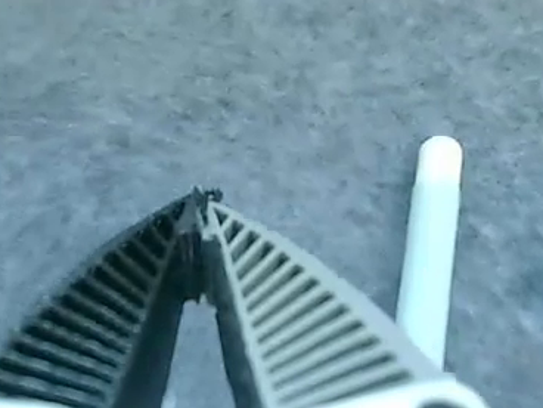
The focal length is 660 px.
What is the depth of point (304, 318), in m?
0.09
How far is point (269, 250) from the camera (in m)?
0.11
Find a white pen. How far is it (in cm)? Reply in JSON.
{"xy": [430, 231], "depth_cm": 17.3}
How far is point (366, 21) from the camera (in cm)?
21.8
